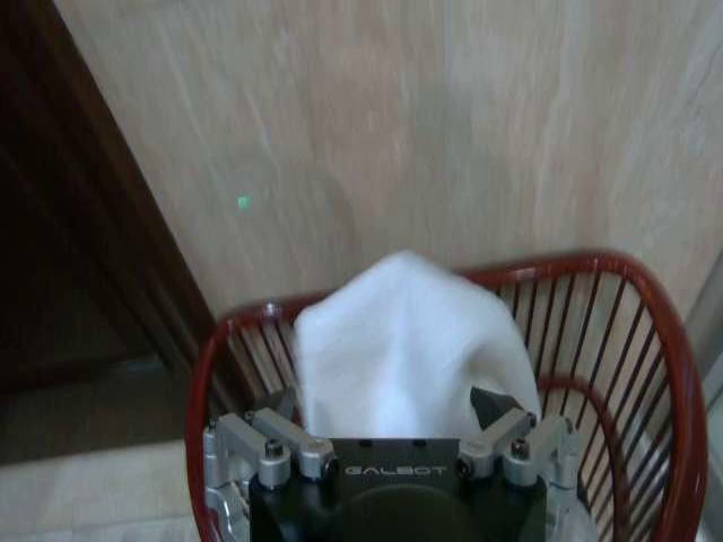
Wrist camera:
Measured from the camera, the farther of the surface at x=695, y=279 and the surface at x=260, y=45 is the surface at x=695, y=279.
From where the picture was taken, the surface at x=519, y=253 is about 0.330 metres away.
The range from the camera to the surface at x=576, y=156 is 0.280 metres.
